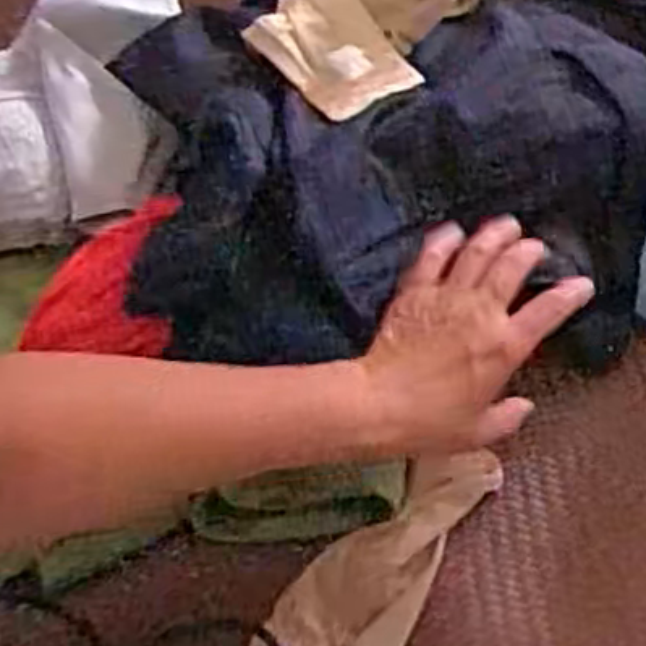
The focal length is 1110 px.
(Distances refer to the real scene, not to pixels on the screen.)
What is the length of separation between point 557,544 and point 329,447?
162 millimetres

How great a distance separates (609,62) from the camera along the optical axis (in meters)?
0.692

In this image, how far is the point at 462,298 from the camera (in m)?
0.568

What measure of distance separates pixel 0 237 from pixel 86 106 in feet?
0.325

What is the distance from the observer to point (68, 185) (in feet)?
2.377

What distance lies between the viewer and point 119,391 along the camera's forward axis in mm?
479

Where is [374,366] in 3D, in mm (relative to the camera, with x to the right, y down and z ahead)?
(26, 20, 539)

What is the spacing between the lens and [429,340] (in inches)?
21.78

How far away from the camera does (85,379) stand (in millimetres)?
470

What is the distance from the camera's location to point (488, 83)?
67.4 cm

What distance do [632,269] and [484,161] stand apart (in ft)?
0.362

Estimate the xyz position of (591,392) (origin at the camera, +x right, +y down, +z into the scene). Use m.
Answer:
(0.156, 0.040, 0.635)

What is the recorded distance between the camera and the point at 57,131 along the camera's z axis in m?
0.730

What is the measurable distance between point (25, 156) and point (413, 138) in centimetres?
25.0

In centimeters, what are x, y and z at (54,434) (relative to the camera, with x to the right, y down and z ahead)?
(-10.4, 4.3, 46.4)

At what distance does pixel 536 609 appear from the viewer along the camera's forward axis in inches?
23.40

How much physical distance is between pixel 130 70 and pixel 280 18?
0.112 meters
